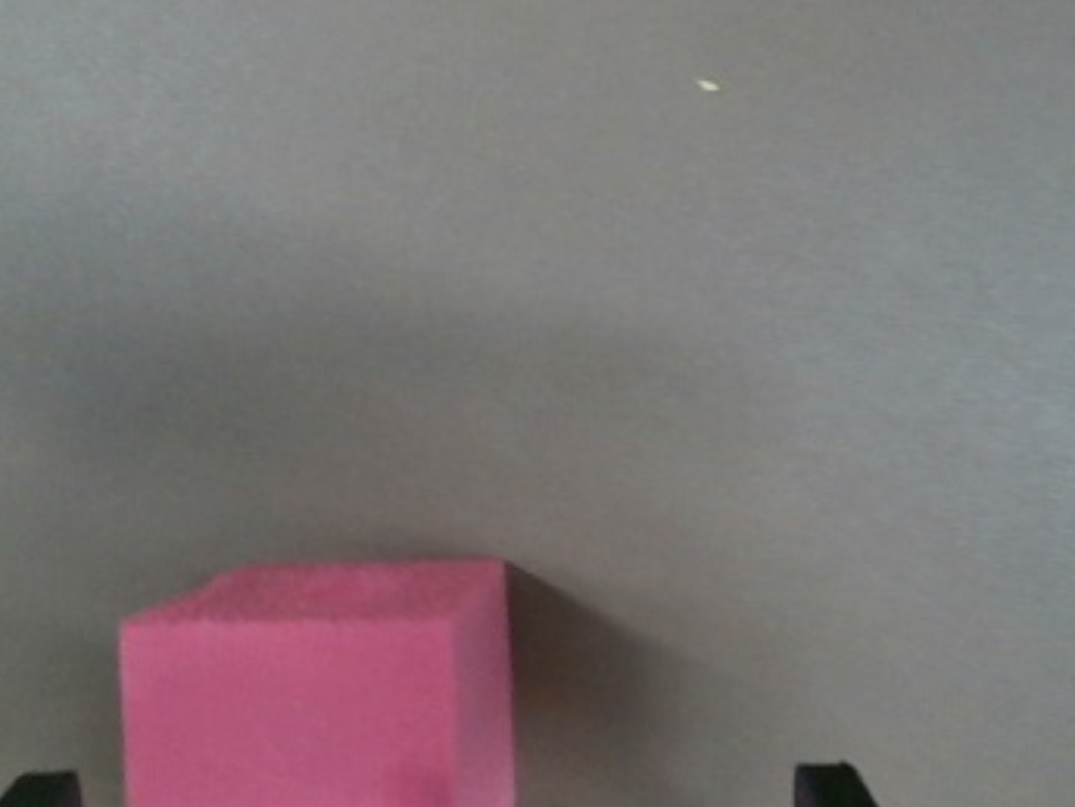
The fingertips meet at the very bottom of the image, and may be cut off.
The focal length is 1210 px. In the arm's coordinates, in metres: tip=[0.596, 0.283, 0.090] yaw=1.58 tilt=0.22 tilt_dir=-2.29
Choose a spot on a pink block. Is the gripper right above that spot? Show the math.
Pink block: pixel (322, 705)
Going straight down, the gripper lands at: (538, 638)
Error right in the image ≈ -0.027 m
Error up in the image ≈ 0.001 m
Image right, in the arm's axes = (cos(yaw), sin(yaw)) = (cos(1.58), sin(1.58)) = (-0.009, 1.000)
Image up, in the arm's axes = (-sin(yaw), cos(yaw)) = (-1.000, -0.009)
Move = error right × image right + error up × image up = -0.027 × (-0.009, 1.000) + 0.001 × (-1.000, -0.009) = (-0.001, -0.027) m
Target = tip + move = (0.596, 0.283) + (-0.001, -0.027) = (0.595, 0.256) m
Length of the move = √((-0.001)² + (-0.027)²) = 0.027 m
Lined up (within 0.02 m)? 0.027 ≥ 0.02, so no
